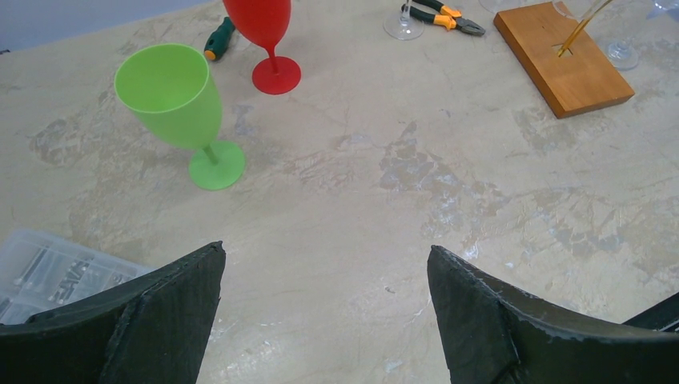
[INFO] sideways move to the red goblet at <260, 18>: left: 0.087 m
[INFO] range to the red goblet at <260, 18>: 0.390 m
[INFO] claw tip to the plastic box at <55, 272> distance: 0.404 m
[INFO] the green goblet at <166, 88> offset from the fingertips along pointing direction: 0.241 m
